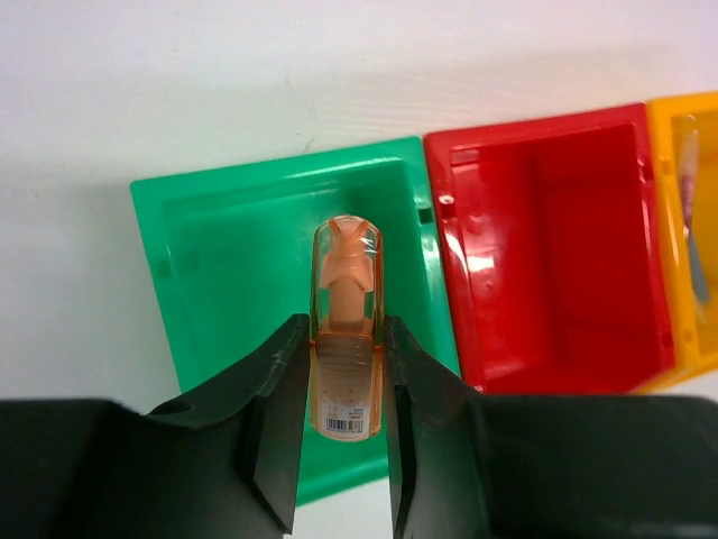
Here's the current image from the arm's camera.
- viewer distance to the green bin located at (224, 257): 246 mm
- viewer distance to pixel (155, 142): 235 mm
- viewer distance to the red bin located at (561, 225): 268 mm
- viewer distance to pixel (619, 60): 292 mm
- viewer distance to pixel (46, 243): 227 mm
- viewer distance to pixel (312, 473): 239 mm
